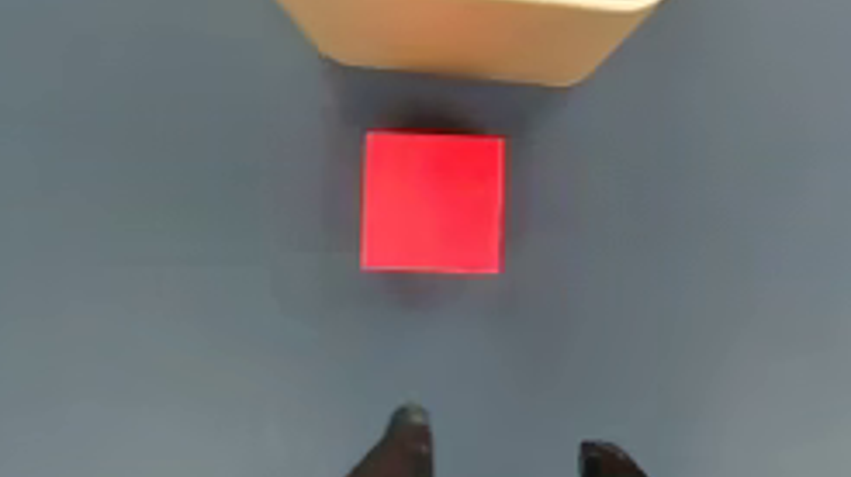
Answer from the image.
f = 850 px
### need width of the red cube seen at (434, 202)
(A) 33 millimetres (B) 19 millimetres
(A)

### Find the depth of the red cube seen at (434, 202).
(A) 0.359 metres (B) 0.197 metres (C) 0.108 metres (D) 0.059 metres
(B)

